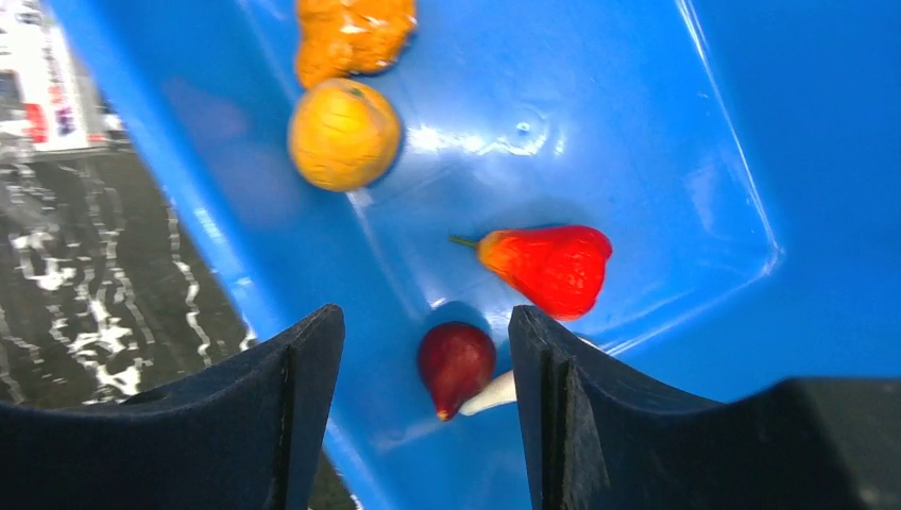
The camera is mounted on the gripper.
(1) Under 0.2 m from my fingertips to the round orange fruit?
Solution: yes
